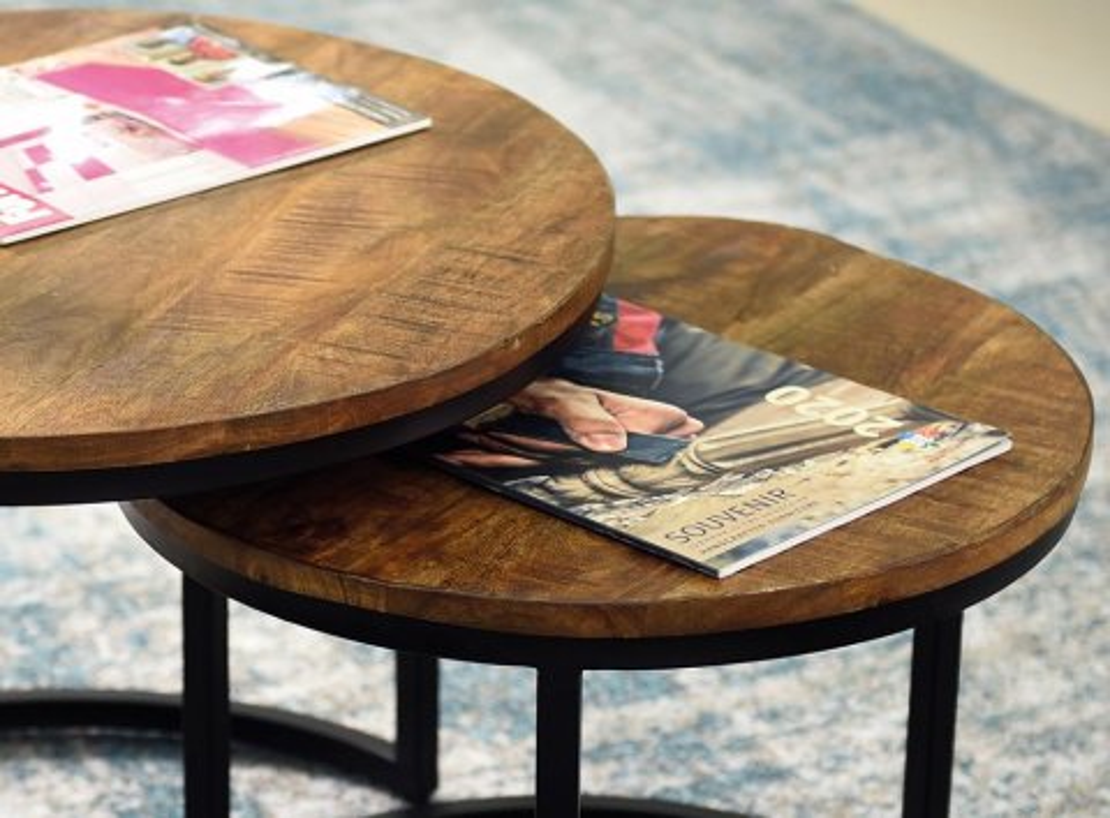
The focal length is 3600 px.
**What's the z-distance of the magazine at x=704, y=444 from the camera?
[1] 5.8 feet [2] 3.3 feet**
1

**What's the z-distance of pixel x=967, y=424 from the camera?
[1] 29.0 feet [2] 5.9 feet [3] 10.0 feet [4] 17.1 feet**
2

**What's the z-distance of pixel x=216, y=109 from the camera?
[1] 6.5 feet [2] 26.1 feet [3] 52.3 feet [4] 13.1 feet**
1

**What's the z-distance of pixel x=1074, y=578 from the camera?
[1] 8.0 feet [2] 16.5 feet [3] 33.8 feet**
1

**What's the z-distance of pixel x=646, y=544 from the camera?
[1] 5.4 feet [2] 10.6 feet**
1

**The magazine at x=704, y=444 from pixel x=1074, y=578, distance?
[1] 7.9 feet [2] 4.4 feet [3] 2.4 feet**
3

